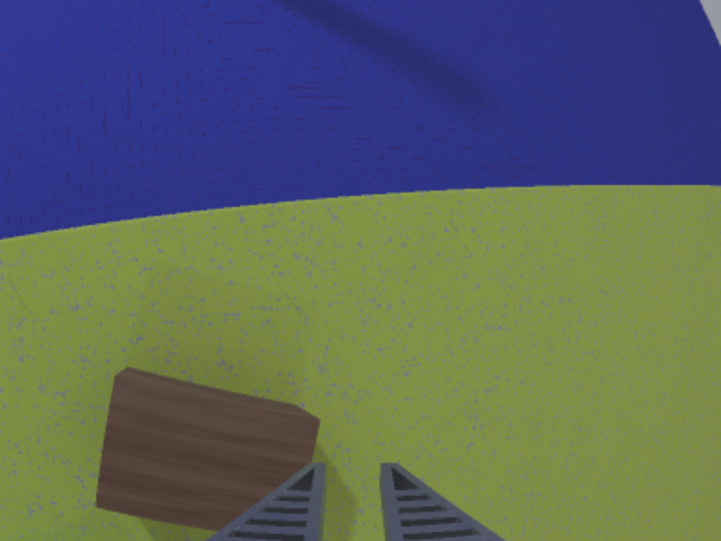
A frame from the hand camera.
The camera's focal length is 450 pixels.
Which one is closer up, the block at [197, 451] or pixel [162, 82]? the block at [197, 451]
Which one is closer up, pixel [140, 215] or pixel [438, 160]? pixel [140, 215]
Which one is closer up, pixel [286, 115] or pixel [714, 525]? pixel [714, 525]
